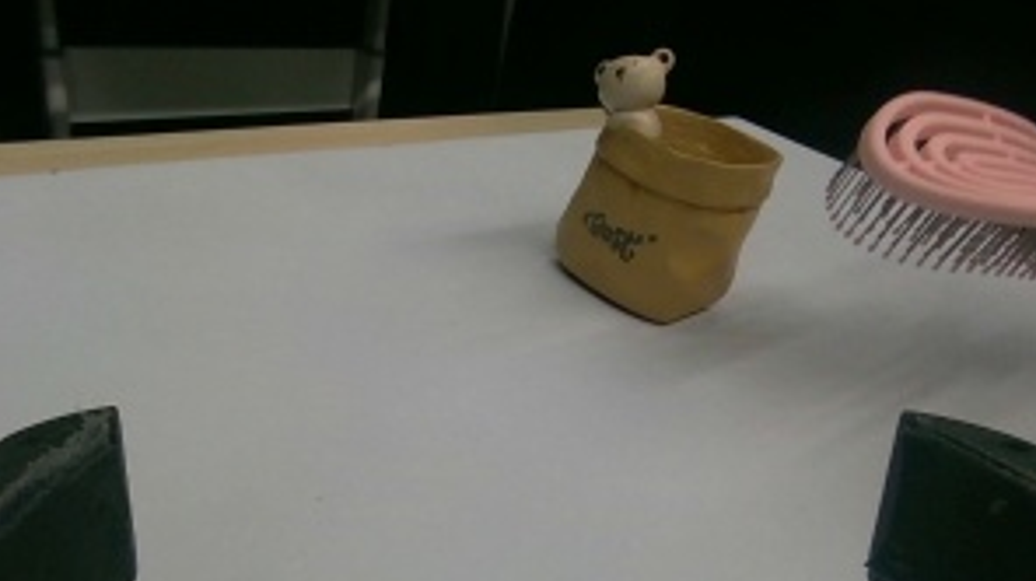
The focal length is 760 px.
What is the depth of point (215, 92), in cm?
172.4
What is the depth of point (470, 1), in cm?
206.3
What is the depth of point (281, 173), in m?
0.422
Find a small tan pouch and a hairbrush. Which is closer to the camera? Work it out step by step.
Small tan pouch: pixel (673, 190), depth ≈ 31.4 cm
Hairbrush: pixel (960, 197), depth ≈ 23.8 cm
Compare the depths: 23.8 < 31.4
Closer to the camera: hairbrush
